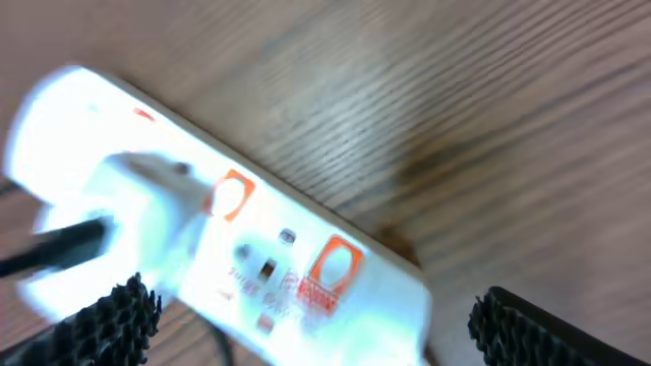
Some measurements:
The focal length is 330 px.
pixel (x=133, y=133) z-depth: 146 millimetres
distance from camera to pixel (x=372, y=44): 144 millimetres
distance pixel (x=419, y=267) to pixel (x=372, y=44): 102 millimetres
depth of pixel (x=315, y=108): 152 millimetres
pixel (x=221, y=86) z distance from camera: 159 millimetres
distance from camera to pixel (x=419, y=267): 151 millimetres
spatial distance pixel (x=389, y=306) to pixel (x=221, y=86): 125 millimetres
